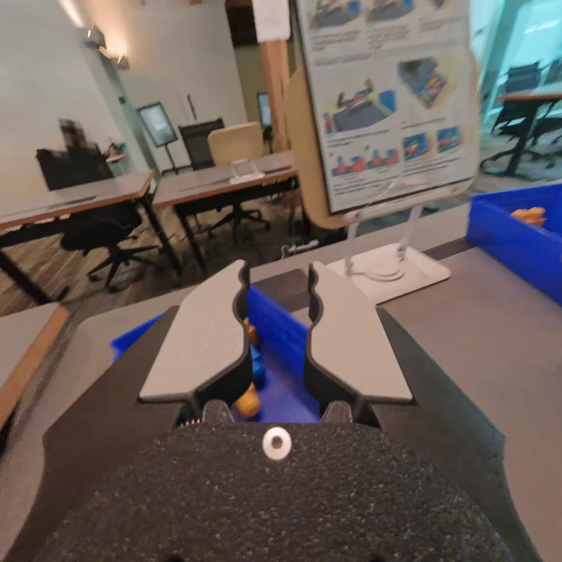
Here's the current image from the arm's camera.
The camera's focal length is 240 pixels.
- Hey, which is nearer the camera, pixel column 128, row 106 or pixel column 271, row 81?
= pixel column 271, row 81
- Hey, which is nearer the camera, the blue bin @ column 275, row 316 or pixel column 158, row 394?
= pixel column 158, row 394
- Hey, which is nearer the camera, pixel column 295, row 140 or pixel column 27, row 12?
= pixel column 295, row 140
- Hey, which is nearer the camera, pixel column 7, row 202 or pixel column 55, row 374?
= pixel column 55, row 374
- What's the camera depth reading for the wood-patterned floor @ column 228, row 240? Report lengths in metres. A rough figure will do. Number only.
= 2.4
